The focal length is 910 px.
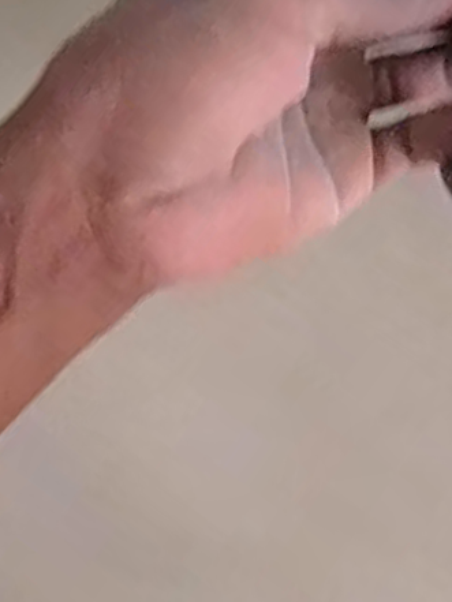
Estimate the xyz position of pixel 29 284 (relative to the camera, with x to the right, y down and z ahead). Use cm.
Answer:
(-4.6, -0.4, 21.2)

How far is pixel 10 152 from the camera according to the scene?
199mm

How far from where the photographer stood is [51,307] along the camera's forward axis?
214mm

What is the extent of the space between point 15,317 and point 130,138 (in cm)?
5.4

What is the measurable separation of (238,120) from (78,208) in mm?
40

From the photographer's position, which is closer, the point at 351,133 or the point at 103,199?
the point at 103,199

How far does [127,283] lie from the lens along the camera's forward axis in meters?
0.212

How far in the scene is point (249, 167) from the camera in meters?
0.216

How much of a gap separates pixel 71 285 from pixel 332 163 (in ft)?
0.247

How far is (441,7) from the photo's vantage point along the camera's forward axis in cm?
20.8

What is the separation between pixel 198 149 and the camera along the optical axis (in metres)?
0.195

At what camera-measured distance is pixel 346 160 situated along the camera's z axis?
237mm

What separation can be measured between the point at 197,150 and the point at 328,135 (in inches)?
2.09

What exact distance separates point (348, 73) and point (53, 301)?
99 mm

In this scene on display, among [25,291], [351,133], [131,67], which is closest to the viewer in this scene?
[131,67]

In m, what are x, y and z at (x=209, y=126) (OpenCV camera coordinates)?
(-0.004, -0.037, 0.193)

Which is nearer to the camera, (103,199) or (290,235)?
(103,199)

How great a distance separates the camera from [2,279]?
0.693 feet

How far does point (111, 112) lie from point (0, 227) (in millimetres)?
39

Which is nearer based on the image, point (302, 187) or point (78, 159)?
point (78, 159)

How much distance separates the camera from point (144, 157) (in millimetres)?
194

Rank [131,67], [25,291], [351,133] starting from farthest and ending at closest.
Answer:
[351,133] > [25,291] > [131,67]

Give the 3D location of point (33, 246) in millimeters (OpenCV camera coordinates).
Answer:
(-44, -13, 207)
